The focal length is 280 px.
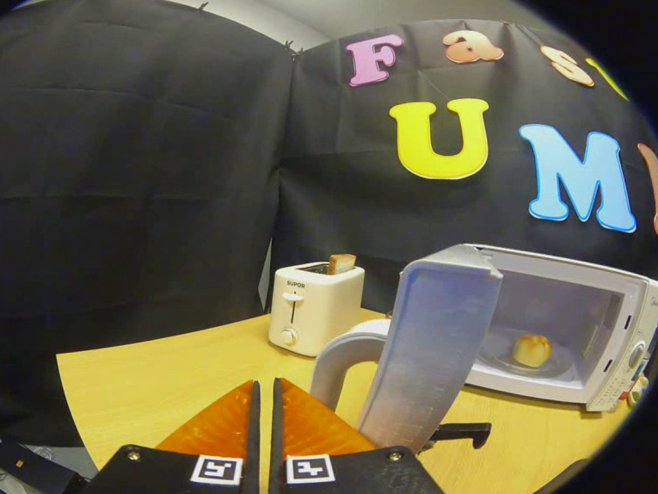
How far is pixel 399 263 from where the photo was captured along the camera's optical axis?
75.9 cm

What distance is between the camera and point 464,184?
2.138ft

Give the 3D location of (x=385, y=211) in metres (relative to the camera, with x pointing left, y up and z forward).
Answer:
(-0.163, 0.116, 0.784)

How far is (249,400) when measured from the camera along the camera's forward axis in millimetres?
105

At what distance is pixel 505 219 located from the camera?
588 millimetres

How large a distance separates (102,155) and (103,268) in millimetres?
361

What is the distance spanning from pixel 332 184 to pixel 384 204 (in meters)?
0.197

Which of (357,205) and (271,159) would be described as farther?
(271,159)

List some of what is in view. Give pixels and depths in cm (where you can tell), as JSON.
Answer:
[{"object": "wooden table", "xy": [144, 381], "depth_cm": 26.3}, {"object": "turntable plate", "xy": [501, 362], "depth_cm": 32.0}, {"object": "microwave", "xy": [608, 330]}, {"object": "toaster", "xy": [314, 306], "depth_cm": 42.0}, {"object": "food", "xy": [531, 349]}]

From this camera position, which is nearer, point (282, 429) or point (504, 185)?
point (282, 429)

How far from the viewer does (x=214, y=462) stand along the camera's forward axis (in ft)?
0.171

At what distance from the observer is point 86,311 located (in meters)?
0.523

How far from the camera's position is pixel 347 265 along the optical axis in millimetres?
527

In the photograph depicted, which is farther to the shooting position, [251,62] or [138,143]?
[251,62]

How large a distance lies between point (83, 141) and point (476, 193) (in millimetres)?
1023

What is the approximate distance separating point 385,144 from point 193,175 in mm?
586

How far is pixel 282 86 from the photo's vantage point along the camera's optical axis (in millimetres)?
985

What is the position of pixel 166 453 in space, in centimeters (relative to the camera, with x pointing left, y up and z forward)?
(4.4, -7.0, 5.1)
